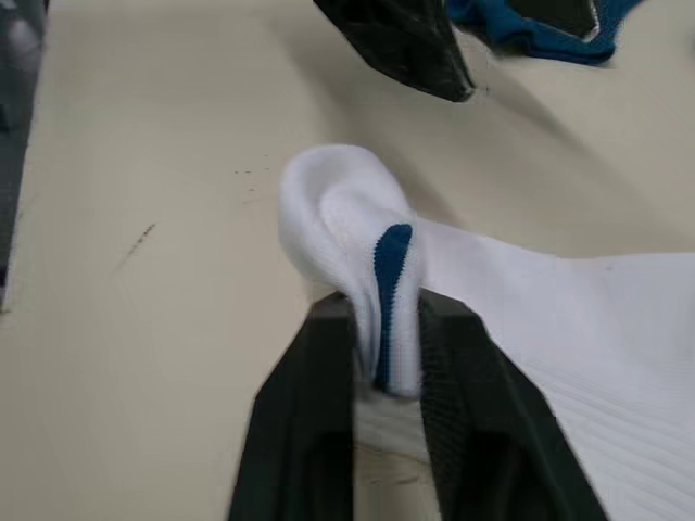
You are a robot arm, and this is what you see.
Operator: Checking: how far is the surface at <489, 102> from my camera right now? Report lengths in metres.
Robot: 0.200 metres from the camera.
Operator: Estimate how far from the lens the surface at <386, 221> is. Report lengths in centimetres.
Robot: Roughly 10.0 centimetres.
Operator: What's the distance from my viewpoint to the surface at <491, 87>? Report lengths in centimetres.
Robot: Looks like 20.7 centimetres.
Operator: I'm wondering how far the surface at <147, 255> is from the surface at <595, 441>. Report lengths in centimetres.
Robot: They're about 14.5 centimetres apart.
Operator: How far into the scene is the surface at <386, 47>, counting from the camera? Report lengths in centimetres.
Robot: The depth is 12.2 centimetres.
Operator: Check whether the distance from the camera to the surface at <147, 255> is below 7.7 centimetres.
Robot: No
